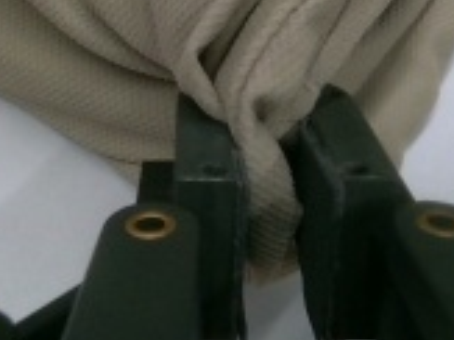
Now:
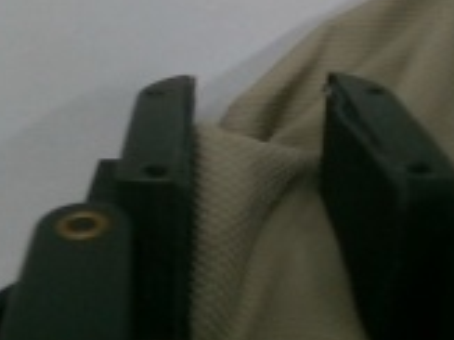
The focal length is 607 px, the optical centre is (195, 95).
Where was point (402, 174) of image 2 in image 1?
on the gripper
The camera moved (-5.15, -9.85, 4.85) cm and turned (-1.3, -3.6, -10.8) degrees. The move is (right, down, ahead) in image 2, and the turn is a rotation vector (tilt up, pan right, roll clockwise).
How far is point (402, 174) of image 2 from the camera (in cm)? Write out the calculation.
Match in image 1: it moves with the camera, so can't triangulate
Depth by eye: about 7.2 cm
